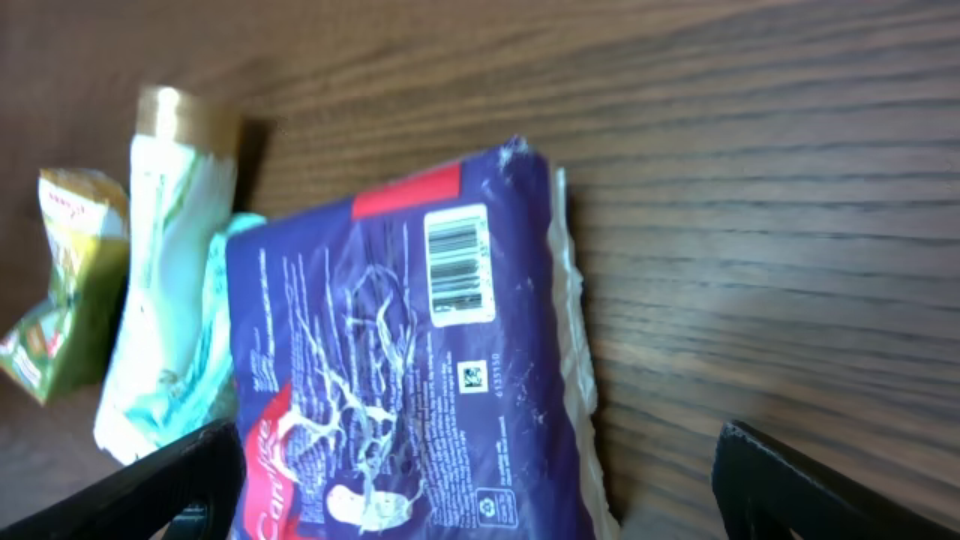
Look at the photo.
Operator: Loading items starting from the right side of the image, is the purple pack loaded after or before the green packet at (57, 344)?
Robot: Before.
Operator: Dragging both straight at the camera, does the green packet at (57, 344) reach it after the purple pack?
Robot: Yes.
Operator: Poking the purple pack so it drifts toward the green packet at (57, 344): left or right side, as the camera sees it?
Robot: Right.
